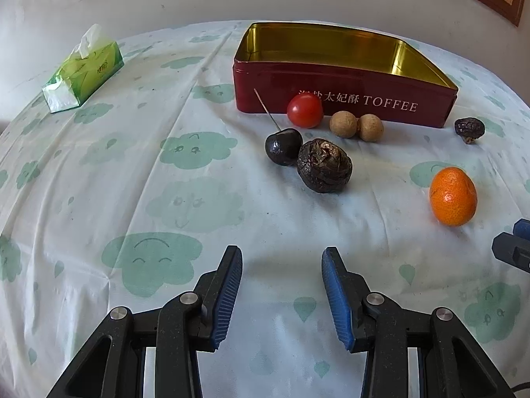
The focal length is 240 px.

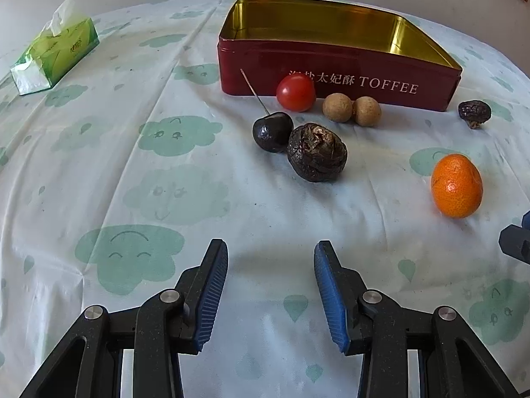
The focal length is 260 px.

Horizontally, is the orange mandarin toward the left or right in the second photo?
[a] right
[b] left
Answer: [a]
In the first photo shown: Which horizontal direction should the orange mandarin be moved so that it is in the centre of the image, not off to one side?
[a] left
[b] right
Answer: [a]
